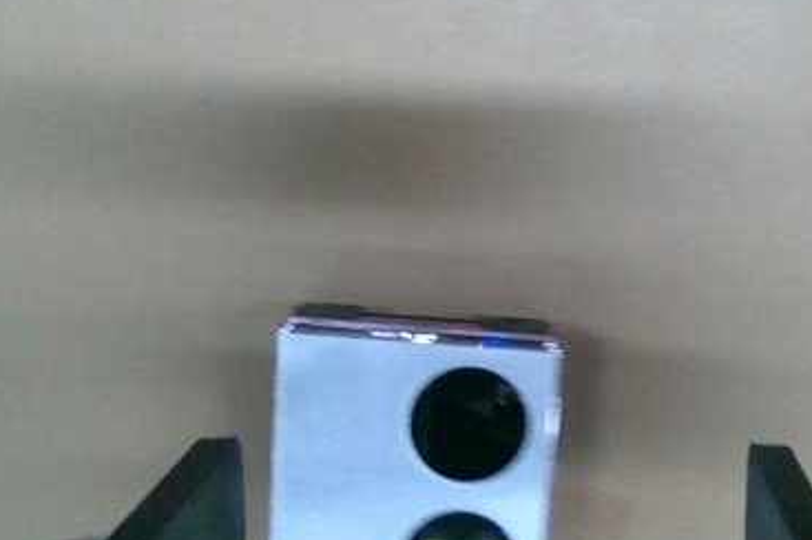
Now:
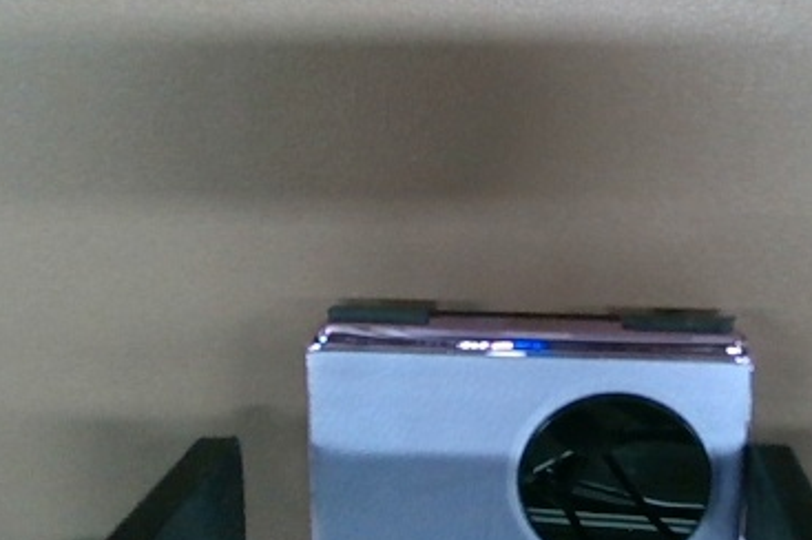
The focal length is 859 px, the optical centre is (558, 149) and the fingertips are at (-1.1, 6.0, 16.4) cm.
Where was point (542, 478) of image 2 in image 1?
[423, 421]
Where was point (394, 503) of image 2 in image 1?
[328, 434]
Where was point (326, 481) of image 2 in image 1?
[284, 419]
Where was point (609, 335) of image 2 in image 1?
[471, 332]
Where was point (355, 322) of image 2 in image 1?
[311, 316]
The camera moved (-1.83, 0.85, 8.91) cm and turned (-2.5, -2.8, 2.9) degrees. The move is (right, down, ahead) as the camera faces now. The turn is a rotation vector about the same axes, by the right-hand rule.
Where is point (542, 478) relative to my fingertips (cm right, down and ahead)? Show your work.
Same point in image 1: (423, 421)
Lens distortion: small
Corrected for the turn = (423, 421) rotated by (2.5, 2.8, -2.9) degrees = (480, 384)
Disparity in y = 384 − 478 = -94 px
Pixels from centre = 384 − 149 = 235 px
Depth = (focal length × move down − pixels from centre × move ahead) / disparity = (859 × 0.85 − 235 × 8.91) / (-94) = (730.15 − 2093.85) / (-94) = -1363.7 / (-94) = 14.5 cm
Right of the camera = (x − centre x) × depth / focal length = (542 − 558) × 14.5 / 859 = -0.3 cm
Down from the camera = (y − centre y) × depth / focal length = (478 − 149) × 14.5 / 859 = 5.6 cm
Offset = (right, down, depth) − fingertips = (-0.3, 5.6, 14.5) − (-1.1, 6.0, 16.4) = (0.8, -0.4, -1.9) cm
Would closing now pinch that exact spot? yes
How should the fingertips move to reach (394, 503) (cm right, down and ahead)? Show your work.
Same point in image 1: (328, 434)
Lens distortion: small
Corrected for the turn = (328, 434) rotated by (2.5, 2.8, -2.9) degrees = (389, 400)
Disparity in y = 400 − 503 = -103 px
Pixels from centre = 400 − 149 = 251 px
Depth = (focal length × move down − pixels from centre × move ahead) / disparity = (859 × 0.85 − 251 × 8.91) / (-103) = (730.15 − 2236.41) / (-103) = -1506.26 / (-103) = 14.6 cm
Right of the camera = (x − centre x) × depth / focal length = (394 − 558) × 14.6 / 859 = -2.8 cm
Down from the camera = (y − centre y) × depth / focal length = (503 − 149) × 14.6 / 859 = 6.0 cm
Offset = (right, down, depth) − fingertips = (-2.8, 6.0, 14.6) − (-1.1, 6.0, 16.4) = (-1.7, 0.0, -1.8) cm
Would closing now pinch that exact spot? yes
